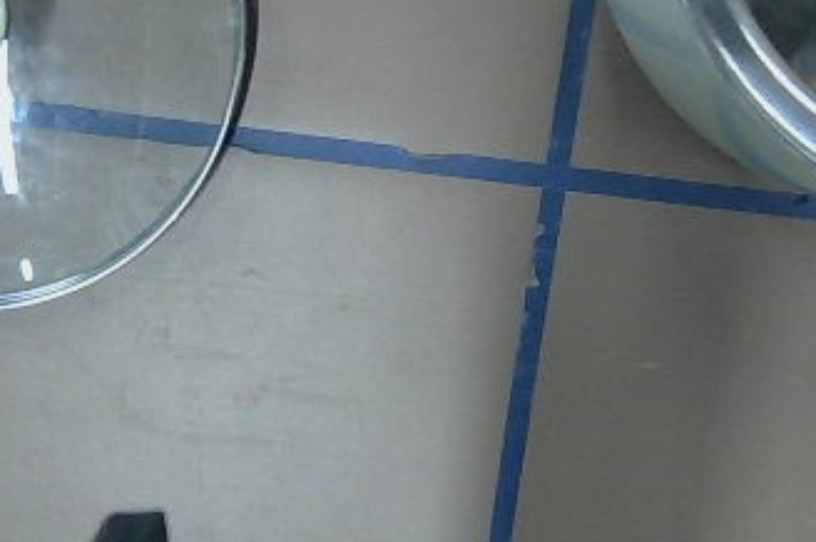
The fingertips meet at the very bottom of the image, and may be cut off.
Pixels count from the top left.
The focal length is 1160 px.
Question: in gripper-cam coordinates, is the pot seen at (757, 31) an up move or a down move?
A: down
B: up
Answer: B

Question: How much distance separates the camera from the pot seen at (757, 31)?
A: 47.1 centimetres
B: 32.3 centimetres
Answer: B

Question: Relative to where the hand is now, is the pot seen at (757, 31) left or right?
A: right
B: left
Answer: A

